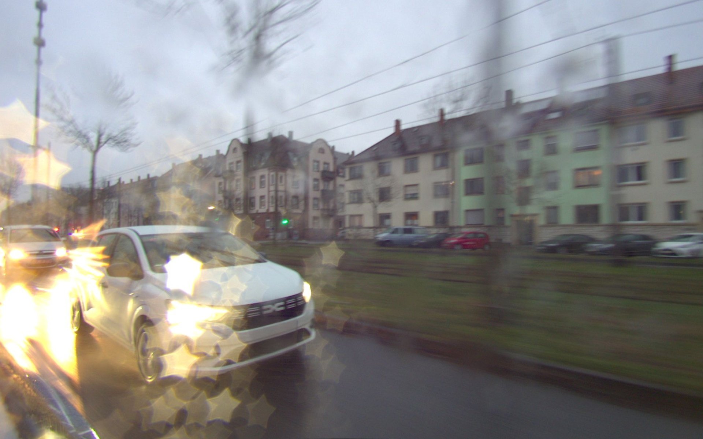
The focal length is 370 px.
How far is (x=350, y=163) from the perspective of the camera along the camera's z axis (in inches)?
1900

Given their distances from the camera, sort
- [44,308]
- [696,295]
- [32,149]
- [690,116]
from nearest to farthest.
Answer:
[696,295] < [44,308] < [32,149] < [690,116]

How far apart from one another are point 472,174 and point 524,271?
2839 cm

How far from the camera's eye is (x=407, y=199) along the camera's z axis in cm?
4275

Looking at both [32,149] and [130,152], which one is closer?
[130,152]

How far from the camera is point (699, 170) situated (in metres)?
26.6

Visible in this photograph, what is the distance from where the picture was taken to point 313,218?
65.1 m

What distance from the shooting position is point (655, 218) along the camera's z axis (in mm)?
28265

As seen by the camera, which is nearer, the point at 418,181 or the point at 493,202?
the point at 493,202

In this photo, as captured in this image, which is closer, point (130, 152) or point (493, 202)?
point (130, 152)

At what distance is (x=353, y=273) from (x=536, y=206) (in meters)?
29.5

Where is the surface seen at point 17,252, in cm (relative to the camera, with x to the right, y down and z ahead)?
(-1091, 110, 1212)

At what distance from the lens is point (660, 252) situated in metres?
19.6

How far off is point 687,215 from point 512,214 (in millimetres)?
12331

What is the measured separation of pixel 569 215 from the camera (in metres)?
32.0

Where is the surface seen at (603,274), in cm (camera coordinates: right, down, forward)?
(727, 155, 1030)

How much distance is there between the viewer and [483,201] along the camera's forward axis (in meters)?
37.0

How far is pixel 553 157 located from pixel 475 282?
97.1 ft

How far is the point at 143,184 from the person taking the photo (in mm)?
43254

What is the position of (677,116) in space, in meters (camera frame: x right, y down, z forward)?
(25.04, -7.49, 27.58)

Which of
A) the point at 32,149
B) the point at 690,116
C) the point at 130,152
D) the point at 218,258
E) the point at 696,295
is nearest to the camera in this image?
the point at 218,258

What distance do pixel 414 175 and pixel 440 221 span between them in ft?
19.6

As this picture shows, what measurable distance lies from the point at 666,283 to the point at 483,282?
411cm
